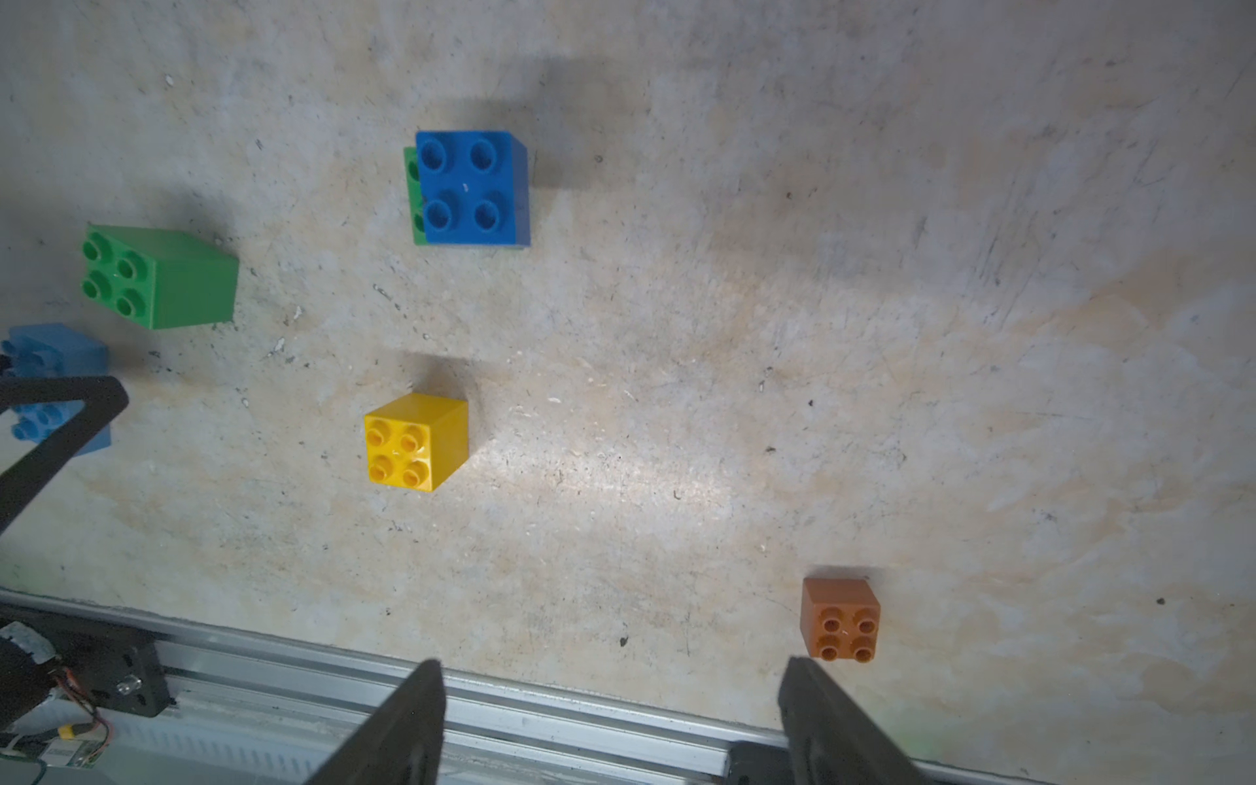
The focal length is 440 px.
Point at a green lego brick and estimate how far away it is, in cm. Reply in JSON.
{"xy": [159, 276], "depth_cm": 19.4}
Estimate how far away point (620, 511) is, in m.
0.240
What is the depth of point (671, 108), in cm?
18.1
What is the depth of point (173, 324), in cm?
20.9
